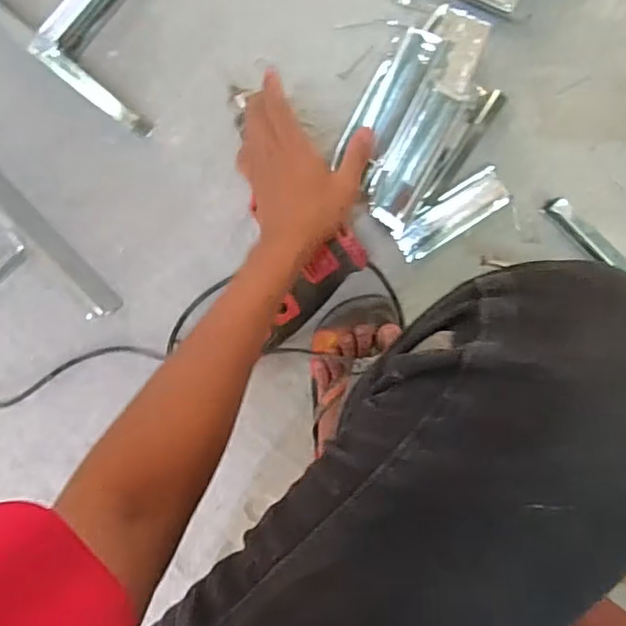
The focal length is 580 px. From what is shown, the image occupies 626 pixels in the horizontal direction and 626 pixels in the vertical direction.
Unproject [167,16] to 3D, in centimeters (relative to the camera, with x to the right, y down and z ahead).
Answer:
(-16.0, -33.1, 64.2)

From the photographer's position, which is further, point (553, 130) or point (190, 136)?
point (190, 136)

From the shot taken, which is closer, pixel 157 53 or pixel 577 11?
pixel 577 11

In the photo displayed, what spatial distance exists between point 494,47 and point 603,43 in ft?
0.385

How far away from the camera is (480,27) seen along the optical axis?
0.559m

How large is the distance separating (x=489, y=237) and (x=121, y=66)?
0.451 m

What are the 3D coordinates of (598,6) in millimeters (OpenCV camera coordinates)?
(308, -330, 577)

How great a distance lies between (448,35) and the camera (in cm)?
56.8

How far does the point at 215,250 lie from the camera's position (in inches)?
27.85

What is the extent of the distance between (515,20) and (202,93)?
14.11 inches

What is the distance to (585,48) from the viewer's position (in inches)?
23.06

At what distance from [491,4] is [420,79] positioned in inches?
4.91

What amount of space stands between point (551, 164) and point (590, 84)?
94mm

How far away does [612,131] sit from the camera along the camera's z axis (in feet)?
1.973

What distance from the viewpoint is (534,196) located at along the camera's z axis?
62.0 centimetres

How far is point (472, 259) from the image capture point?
616 millimetres

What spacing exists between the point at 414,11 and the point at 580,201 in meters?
0.278

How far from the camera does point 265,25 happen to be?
0.637 metres

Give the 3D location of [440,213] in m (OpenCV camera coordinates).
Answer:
(0.139, -0.107, 0.604)

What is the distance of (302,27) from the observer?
63.0cm
